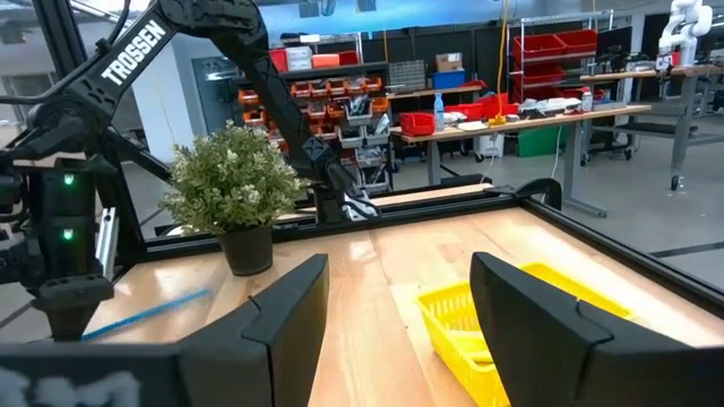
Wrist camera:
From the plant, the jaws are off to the right as seen in the photo.
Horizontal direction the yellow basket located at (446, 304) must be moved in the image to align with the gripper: left.
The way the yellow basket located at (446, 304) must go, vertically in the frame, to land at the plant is up.
